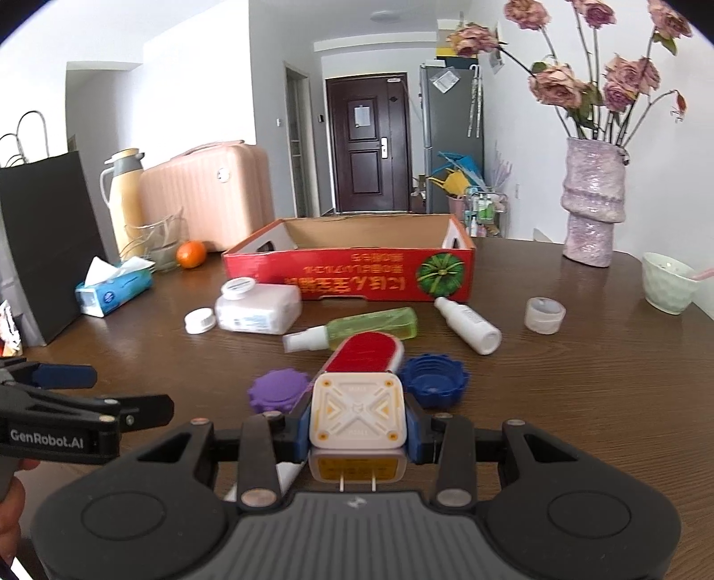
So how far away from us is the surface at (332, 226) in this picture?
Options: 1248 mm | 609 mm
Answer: 609 mm
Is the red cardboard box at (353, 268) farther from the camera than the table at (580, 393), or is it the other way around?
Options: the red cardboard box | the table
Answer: the red cardboard box
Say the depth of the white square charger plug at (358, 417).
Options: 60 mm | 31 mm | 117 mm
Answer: 117 mm
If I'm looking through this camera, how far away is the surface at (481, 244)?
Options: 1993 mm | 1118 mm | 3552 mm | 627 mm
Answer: 627 mm
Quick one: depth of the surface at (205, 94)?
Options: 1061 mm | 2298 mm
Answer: 2298 mm
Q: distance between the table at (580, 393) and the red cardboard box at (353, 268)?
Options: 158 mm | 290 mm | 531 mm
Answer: 290 mm
